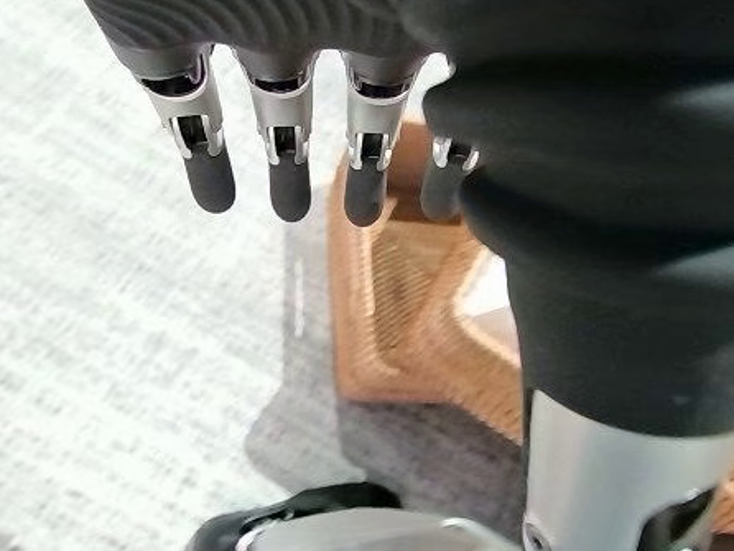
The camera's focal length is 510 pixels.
Guess how far the spot at pixel (135, 181) is from the lens.
551 millimetres.
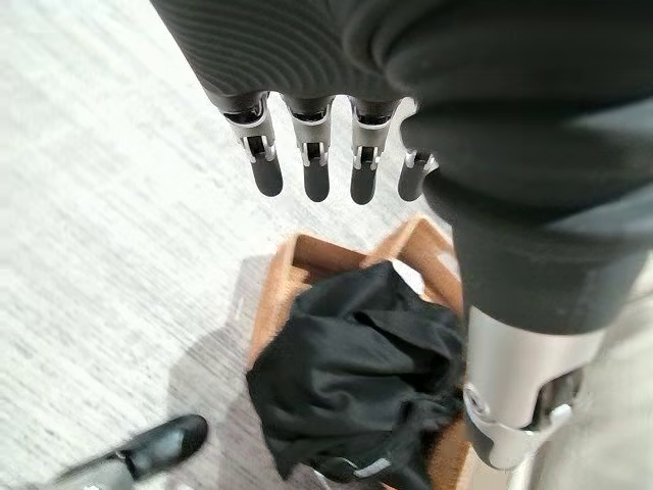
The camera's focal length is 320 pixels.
Guess how far the spot at pixel (37, 68) is from the lens.
585 millimetres.
